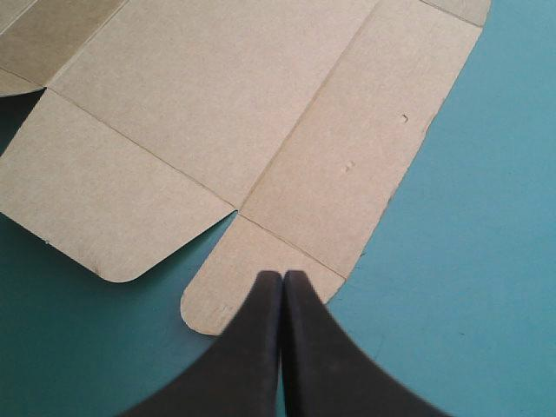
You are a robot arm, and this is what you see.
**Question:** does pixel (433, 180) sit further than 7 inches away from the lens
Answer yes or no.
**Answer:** Yes.

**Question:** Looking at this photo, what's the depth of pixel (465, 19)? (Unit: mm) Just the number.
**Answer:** 400

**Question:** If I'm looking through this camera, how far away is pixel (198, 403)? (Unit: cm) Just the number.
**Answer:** 6.1

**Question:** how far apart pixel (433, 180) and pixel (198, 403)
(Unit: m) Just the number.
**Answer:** 0.312

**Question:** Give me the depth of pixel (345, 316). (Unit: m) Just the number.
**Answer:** 0.298

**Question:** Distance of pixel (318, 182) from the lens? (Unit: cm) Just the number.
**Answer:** 33.5

